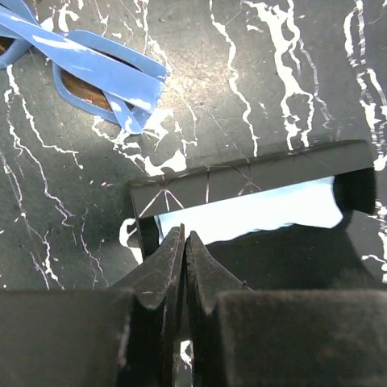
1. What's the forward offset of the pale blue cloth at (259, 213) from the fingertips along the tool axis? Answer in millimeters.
51
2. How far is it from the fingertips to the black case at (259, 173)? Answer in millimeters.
72
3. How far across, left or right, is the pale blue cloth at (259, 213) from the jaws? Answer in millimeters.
right 51
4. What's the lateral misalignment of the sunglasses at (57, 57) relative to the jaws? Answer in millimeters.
left 66
